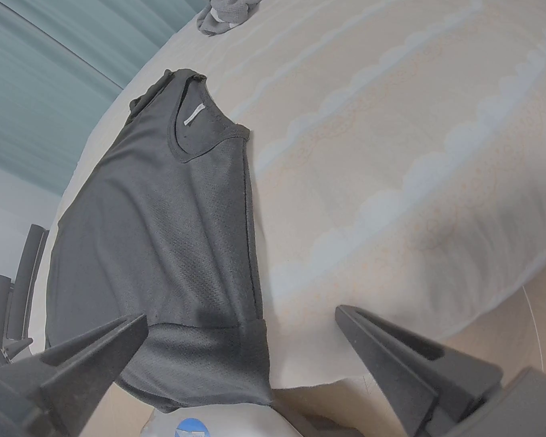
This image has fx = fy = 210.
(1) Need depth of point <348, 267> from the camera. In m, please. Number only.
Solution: 0.091
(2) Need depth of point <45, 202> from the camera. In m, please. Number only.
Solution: 1.451
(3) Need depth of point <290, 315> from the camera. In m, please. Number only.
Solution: 0.095
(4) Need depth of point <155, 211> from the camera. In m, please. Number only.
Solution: 0.169
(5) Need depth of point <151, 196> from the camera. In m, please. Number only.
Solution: 0.180
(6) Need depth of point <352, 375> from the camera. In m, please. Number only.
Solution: 0.084
